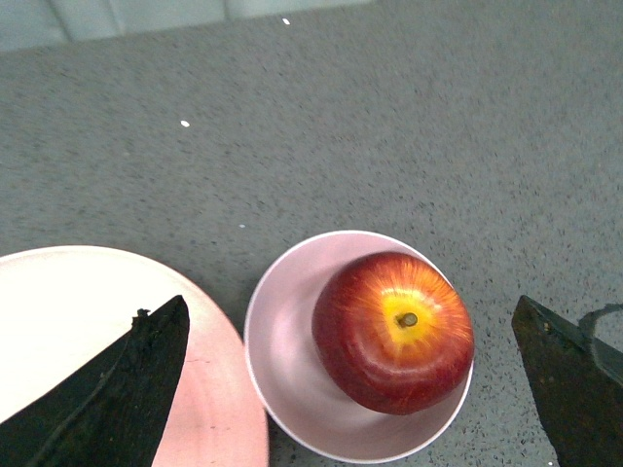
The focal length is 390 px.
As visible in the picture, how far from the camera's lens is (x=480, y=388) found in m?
0.245

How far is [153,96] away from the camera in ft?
1.117

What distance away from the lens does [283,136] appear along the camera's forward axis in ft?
1.088

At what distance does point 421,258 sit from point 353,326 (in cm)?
5.9

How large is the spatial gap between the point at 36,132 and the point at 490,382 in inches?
15.15

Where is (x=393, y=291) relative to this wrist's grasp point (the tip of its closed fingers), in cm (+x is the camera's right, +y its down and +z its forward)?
(3.0, 0.7, 8.5)

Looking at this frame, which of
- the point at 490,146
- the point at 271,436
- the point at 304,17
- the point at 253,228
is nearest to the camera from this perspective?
the point at 271,436

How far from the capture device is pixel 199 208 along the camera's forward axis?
0.942 feet

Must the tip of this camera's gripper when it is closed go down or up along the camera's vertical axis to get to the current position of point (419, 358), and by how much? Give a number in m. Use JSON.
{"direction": "down", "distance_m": 0.035}

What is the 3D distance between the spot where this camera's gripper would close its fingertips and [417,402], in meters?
0.097

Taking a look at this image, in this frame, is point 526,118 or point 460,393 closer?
point 460,393

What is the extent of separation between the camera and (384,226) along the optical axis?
0.294 meters

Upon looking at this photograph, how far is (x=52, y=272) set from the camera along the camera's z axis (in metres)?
0.233

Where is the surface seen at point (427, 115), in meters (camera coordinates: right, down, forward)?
(0.108, -0.115, 0.358)

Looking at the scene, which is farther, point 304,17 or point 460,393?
point 304,17

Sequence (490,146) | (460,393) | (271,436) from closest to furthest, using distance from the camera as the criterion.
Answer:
(460,393)
(271,436)
(490,146)

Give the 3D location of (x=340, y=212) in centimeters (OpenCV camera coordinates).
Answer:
(2.2, -2.0, 29.7)

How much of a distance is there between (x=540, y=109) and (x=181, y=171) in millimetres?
341

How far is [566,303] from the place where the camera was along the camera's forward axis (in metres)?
0.277

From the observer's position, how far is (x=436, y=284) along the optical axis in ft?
0.625

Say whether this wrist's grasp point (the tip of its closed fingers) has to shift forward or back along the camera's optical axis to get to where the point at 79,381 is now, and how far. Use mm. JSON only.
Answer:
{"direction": "back", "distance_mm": 33}

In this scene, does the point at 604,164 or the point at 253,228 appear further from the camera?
the point at 604,164

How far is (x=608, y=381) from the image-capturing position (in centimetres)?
7.1

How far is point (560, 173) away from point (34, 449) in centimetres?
39.0

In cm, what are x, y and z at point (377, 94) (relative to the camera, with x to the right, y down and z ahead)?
(6.3, -13.7, 36.7)

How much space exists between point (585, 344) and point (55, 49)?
17.94 inches

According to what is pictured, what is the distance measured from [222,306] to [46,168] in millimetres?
179
